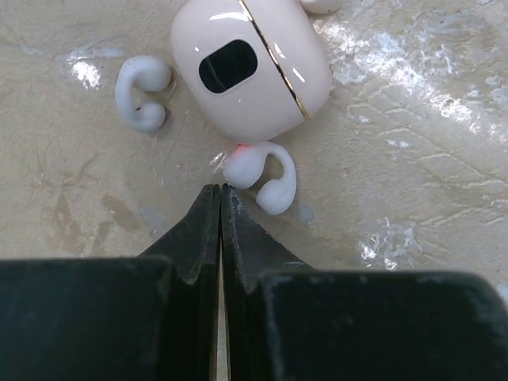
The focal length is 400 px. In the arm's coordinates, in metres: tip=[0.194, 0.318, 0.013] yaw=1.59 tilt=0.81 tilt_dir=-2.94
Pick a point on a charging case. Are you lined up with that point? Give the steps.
Charging case: at (249, 51)
Spot straight below the gripper: (222, 192)
Gap right in the image ≈ 0.013 m
Gap up in the image ≈ 0.050 m
Image right, in the arm's axes = (cos(yaw), sin(yaw)) = (cos(1.59), sin(1.59)) = (-0.019, 1.000)
Image up, in the arm's axes = (-sin(yaw), cos(yaw)) = (-1.000, -0.019)
Move = gap right × image right + gap up × image up = 0.013 × (-0.019, 1.000) + 0.050 × (-1.000, -0.019) = (-0.050, 0.012) m
Target = tip + move = (0.194, 0.318) + (-0.050, 0.012) = (0.144, 0.330) m
Length of the move = √((-0.050)² + 0.012²) = 0.051 m
Lined up (within 0.02 m)? 0.051 ≥ 0.02, so no
